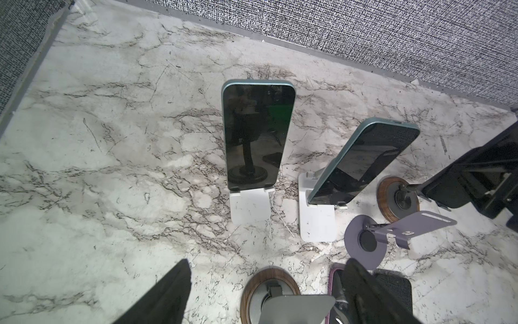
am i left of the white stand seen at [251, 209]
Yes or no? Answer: No
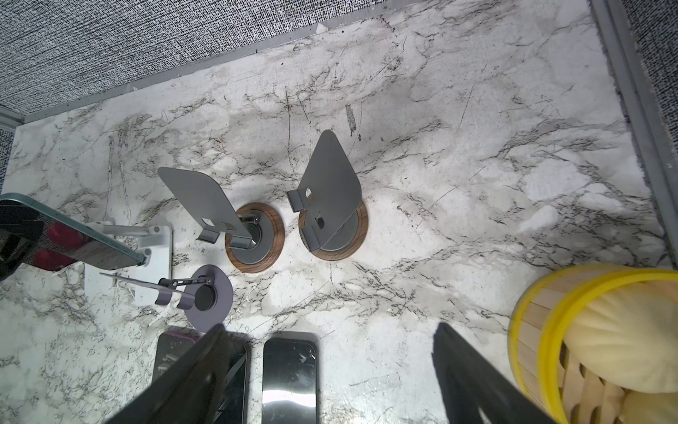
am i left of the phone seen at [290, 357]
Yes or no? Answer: No
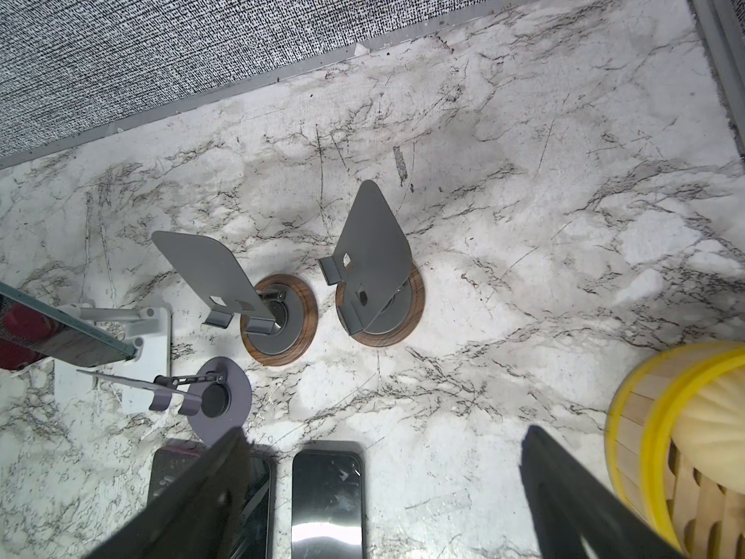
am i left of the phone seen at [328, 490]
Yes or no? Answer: No
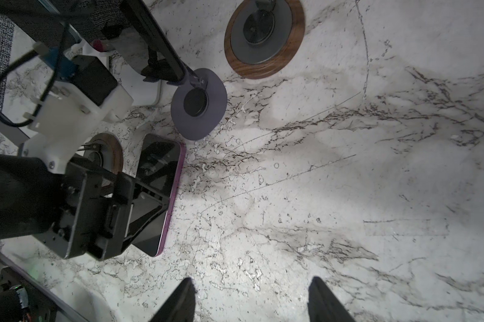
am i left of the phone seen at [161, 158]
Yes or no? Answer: No
